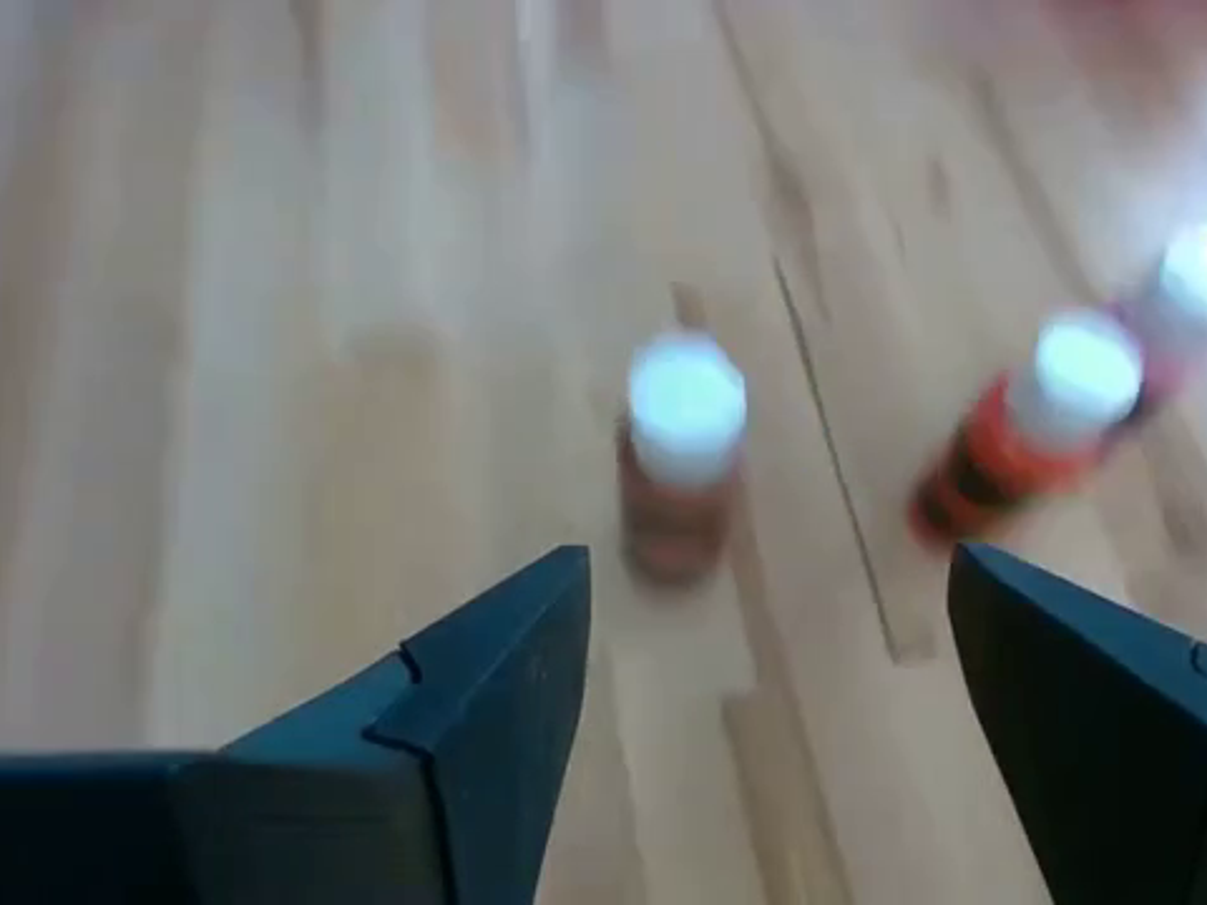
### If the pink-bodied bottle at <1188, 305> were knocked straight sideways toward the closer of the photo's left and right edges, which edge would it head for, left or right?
right

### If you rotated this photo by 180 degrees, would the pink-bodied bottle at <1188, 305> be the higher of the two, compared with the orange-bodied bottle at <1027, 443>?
no

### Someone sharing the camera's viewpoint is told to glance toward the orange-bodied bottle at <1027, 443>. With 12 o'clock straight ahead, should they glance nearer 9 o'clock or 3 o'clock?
3 o'clock

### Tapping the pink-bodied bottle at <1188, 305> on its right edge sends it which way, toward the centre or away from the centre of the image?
toward the centre

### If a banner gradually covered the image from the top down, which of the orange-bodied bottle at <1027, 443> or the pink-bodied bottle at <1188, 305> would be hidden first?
the pink-bodied bottle

